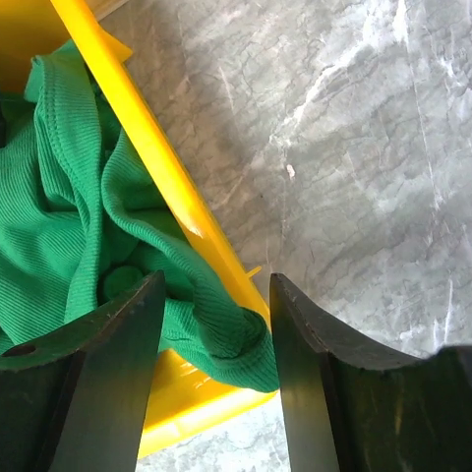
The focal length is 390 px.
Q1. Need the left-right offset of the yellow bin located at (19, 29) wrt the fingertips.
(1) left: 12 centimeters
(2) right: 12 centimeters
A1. 1

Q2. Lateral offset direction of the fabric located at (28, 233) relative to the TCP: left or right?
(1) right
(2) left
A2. 2

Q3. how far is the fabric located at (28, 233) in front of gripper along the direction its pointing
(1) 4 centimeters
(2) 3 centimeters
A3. 1

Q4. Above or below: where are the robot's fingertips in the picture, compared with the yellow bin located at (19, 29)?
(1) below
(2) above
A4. 1

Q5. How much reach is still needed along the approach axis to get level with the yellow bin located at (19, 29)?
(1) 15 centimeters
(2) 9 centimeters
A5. 1

